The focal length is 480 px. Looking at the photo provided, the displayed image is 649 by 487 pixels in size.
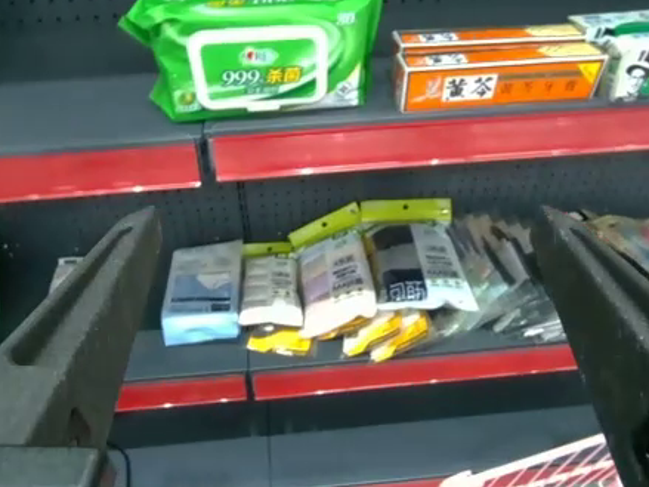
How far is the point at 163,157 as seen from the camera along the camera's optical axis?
44.0cm

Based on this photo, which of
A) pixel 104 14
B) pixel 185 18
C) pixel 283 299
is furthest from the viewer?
pixel 283 299

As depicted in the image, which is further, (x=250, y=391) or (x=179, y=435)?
(x=179, y=435)

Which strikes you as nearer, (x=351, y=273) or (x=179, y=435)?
(x=351, y=273)

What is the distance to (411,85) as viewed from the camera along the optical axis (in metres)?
0.443

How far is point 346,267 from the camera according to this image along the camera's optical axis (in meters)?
0.790

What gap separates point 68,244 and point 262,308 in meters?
0.402

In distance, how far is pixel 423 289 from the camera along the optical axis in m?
0.721

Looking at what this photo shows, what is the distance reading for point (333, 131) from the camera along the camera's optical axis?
0.450 m

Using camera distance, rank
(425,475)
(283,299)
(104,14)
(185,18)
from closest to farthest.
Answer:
(185,18) → (104,14) → (283,299) → (425,475)

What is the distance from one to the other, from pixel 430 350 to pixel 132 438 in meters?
0.676

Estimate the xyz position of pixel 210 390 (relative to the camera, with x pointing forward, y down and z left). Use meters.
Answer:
(0.738, 0.224, 0.175)

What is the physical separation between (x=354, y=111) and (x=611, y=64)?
0.247 m

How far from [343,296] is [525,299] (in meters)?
0.292

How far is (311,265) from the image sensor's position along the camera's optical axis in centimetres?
83.7

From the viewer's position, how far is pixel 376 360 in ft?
2.441

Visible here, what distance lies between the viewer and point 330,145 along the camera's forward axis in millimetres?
453

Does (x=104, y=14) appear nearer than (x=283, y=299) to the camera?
Yes

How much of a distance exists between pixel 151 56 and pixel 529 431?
1.057 meters

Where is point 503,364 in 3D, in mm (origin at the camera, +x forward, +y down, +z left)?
(771, 189, -276)

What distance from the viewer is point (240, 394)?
74.3cm

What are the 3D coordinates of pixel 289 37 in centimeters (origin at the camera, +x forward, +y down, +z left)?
(40.1, -16.9, 3.0)

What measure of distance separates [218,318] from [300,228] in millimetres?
232
